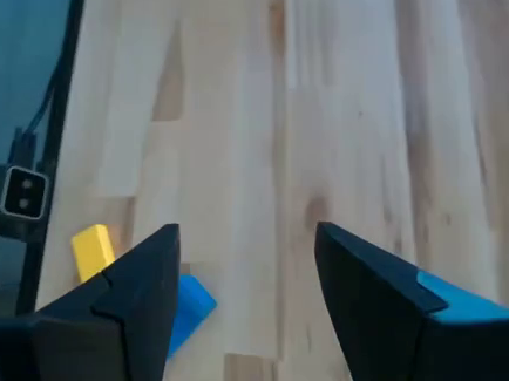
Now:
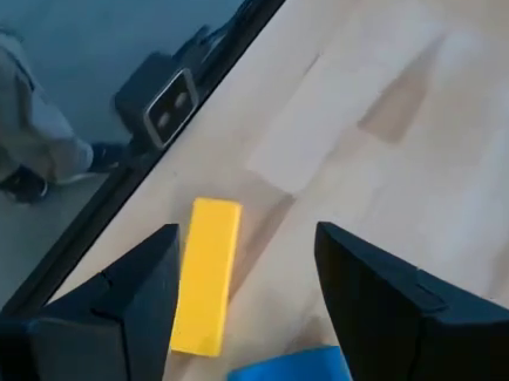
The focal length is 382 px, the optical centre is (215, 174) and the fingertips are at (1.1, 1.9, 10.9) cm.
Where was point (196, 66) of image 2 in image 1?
[31, 153]
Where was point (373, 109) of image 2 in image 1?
[157, 101]
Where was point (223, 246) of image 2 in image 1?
[101, 259]
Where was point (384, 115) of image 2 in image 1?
[165, 102]
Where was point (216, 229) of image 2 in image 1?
[93, 251]
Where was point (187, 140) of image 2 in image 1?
[57, 202]
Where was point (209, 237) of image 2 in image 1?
[90, 258]
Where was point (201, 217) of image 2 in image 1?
[80, 248]
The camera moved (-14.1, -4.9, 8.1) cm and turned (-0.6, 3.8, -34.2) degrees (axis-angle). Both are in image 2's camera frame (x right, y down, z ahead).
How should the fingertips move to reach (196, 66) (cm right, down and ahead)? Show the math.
In image 1: (31, 153)
Lens distortion: small
Without the rotation = (31, 153) rotated by (0.6, -3.8, 34.2) degrees = (47, 38)
Shift in x = 47 - 196 = -149 px
Pixels from centre = 47 - 215 = -168 px
Depth = (focal length × move right - pixels from centre × move ahead) / shift = (382 × (-14.1) - (-168) × 8.1) / (-149) = (-5386.2 - (-1360.8)) / (-149) = -4025.4 / (-149) = 27.0 cm
Right of the camera = (x - centre x) × depth / focal length = (196 - 215) × 27.0 / 382 = -1.3 cm
Down from the camera = (y - centre y) × depth / focal length = (66 - 174) × 27.0 / 382 = -7.6 cm
Offset = (right, down, depth) - fingertips = (-1.3, -7.6, 27.0) - (1.1, 1.9, 10.9) = (-2.4, -9.5, 16.1) cm
Between the fingers? no
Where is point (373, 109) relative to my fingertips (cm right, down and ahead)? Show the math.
In image 1: (157, 101)
Lens distortion: small
Without the rotation = (157, 101) rotated by (0.6, -3.8, 34.2) degrees = (185, 69)
Shift in x = 185 - 373 = -188 px
Pixels from centre = 185 - 215 = -30 px
Depth = (focal length × move right - pixels from centre × move ahead) / shift = (382 × (-14.1) - (-30) × 8.1) / (-188) = (-5386.2 - (-243)) / (-188) = -5143.2 / (-188) = 27.4 cm
Right of the camera = (x - centre x) × depth / focal length = (373 - 215) × 27.4 / 382 = 11.3 cm
Down from the camera = (y - centre y) × depth / focal length = (109 - 174) × 27.4 / 382 = -4.7 cm
Offset = (right, down, depth) - fingertips = (11.3, -4.7, 27.4) - (1.1, 1.9, 10.9) = (10.2, -6.6, 16.5) cm
Between the fingers? no
